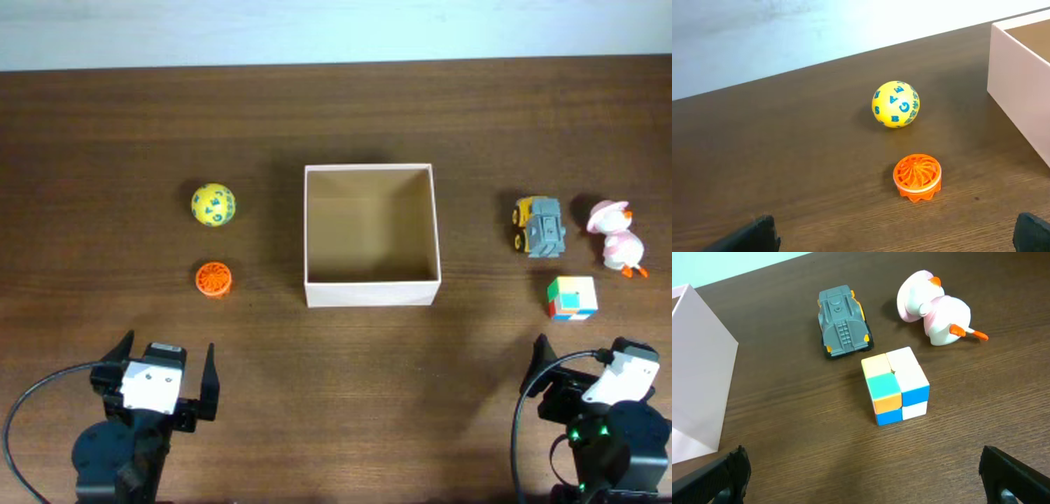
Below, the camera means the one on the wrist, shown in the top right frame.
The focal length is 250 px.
Is the orange ridged disc at column 918, row 176 at a distance of less than 30 cm from the tips of the gripper fingers? True or false?
Answer: True.
After going 30 cm forward, am I still short of the yellow ball at column 895, row 104? True or false?
Answer: False.
